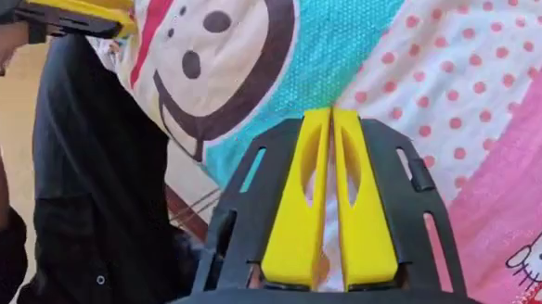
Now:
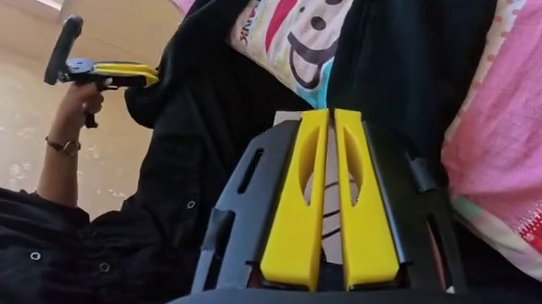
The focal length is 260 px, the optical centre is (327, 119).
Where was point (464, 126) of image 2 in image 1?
hidden
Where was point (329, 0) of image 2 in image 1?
[208, 23]
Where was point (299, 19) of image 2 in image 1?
[167, 49]
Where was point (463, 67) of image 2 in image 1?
hidden
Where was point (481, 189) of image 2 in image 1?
out of view
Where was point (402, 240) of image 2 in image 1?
on the gripper
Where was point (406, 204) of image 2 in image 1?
on the gripper
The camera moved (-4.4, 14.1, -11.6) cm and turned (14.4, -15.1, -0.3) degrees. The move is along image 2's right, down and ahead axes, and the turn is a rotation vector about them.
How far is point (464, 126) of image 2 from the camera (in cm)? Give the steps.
Match in image 1: hidden, so can't triangulate
Depth by eye ≈ 23.6 cm
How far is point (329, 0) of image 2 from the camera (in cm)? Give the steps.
Match in image 1: (208, 23)
Lens distortion: too large to triangulate
Depth by eye ≈ 34.5 cm
